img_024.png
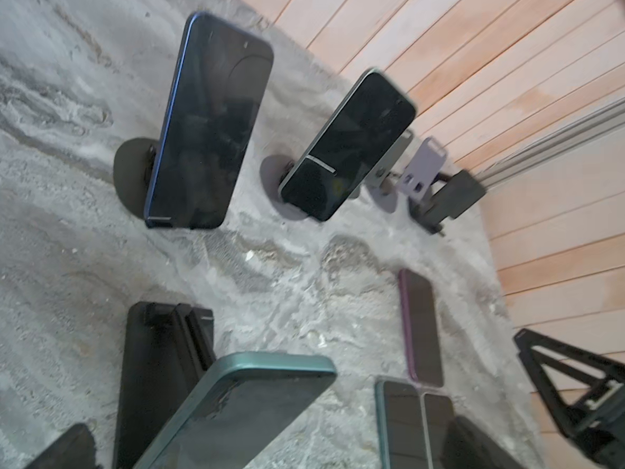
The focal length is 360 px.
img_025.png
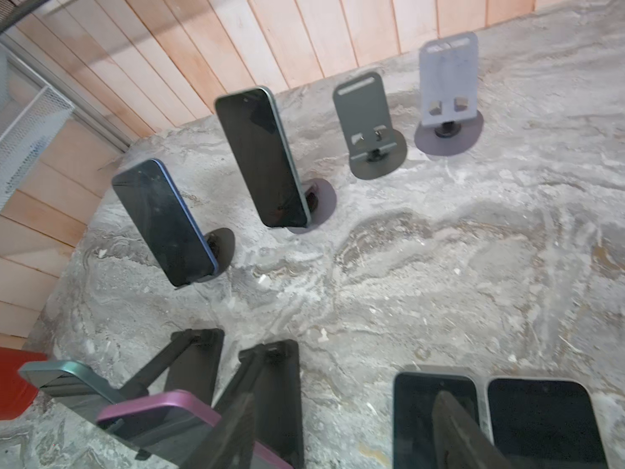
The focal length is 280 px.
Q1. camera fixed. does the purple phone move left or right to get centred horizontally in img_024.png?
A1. Left.

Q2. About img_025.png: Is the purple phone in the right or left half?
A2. Left.

